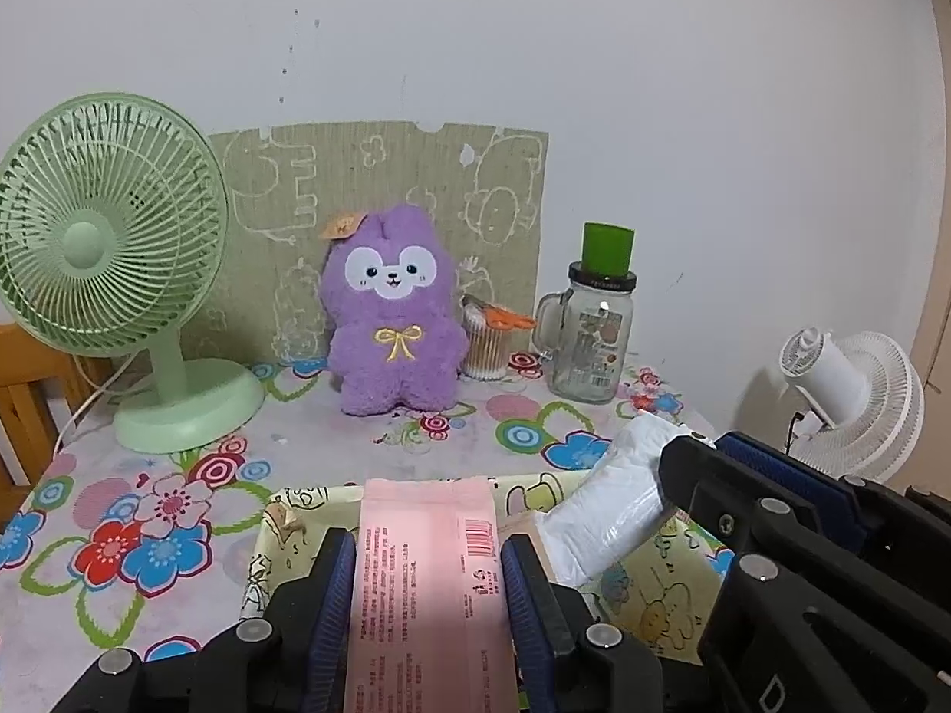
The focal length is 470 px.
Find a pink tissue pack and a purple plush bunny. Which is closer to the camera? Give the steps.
Pink tissue pack: pixel (429, 704), depth ~ 9.0 cm
Purple plush bunny: pixel (387, 281), depth ~ 44.0 cm
Comparison: 9.0 < 44.0
Closer to the camera: pink tissue pack
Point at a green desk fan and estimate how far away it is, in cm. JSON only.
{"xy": [106, 205], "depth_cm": 24.8}
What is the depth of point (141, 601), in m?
0.258
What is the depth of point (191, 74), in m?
0.367
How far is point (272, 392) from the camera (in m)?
0.500
